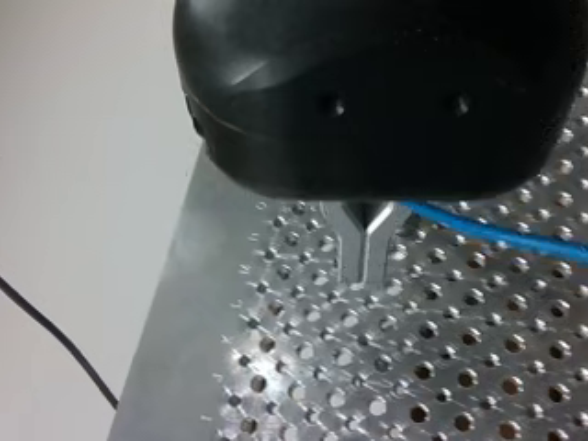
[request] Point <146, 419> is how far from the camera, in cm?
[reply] 28.5 cm
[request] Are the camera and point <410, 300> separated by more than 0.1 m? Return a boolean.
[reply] True
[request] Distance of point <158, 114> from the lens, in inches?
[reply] 16.3 in
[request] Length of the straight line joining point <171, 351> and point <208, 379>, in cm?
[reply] 2.7 cm
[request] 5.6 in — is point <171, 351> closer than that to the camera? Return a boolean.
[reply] False
